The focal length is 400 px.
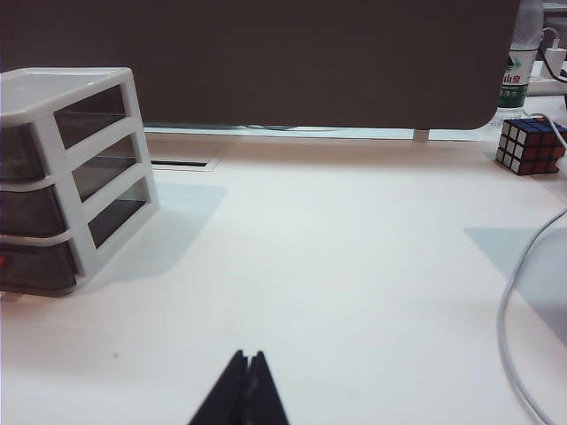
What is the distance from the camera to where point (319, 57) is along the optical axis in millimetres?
583

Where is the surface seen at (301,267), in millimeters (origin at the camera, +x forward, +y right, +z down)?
(377, 12, 53)

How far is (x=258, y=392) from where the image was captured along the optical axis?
0.273ft

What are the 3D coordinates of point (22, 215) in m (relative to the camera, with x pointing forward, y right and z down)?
(0.308, -0.202, 0.003)

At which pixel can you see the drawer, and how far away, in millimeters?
[72, 177], 327 millimeters

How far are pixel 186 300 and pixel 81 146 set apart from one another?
0.16 m

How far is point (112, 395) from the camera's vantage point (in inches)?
10.35

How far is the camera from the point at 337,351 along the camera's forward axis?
29.1cm

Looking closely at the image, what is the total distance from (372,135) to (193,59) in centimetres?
31.2

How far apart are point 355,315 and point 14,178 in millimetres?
276

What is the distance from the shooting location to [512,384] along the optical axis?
0.871ft

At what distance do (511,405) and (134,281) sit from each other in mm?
306

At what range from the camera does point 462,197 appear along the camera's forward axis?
0.49 metres

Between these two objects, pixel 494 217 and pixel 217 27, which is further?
pixel 217 27

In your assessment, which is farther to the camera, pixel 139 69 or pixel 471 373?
pixel 139 69

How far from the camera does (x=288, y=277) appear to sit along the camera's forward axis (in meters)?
0.36

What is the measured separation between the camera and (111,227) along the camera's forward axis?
1.316 feet

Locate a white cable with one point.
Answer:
(502, 328)

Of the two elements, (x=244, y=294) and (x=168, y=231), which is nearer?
(x=244, y=294)
